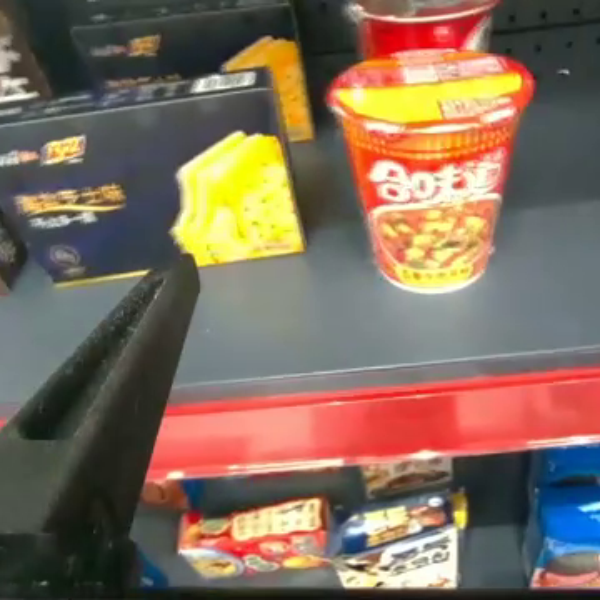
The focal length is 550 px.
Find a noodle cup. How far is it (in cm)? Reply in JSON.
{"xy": [450, 30], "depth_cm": 33.6}
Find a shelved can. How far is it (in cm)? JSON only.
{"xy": [427, 105], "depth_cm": 24.0}
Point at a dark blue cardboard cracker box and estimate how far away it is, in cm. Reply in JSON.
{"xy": [97, 174], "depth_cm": 29.3}
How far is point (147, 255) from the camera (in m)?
0.334
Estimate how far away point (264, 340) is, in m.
0.293
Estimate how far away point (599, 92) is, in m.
0.475
